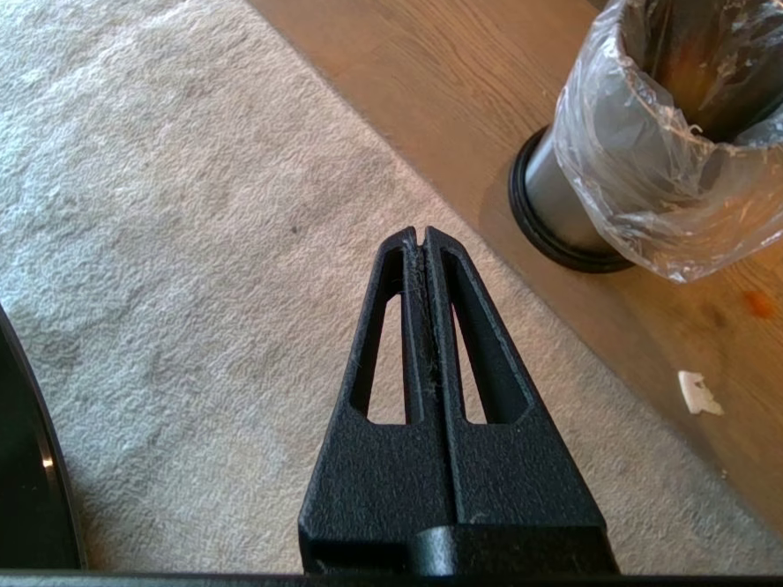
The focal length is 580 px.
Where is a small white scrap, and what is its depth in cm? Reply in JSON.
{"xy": [698, 391], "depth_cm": 74.6}
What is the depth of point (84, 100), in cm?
84.5
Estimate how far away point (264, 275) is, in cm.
77.2
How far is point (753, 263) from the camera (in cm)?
80.2
